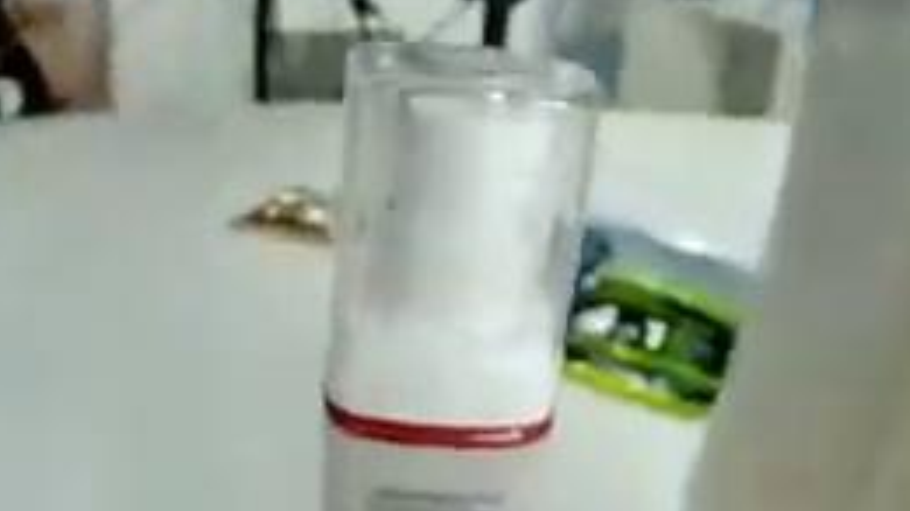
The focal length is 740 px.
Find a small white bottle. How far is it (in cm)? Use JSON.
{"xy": [467, 141], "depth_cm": 7.1}
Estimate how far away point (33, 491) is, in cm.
17.2
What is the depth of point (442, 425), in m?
0.08
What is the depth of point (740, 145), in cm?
60.8
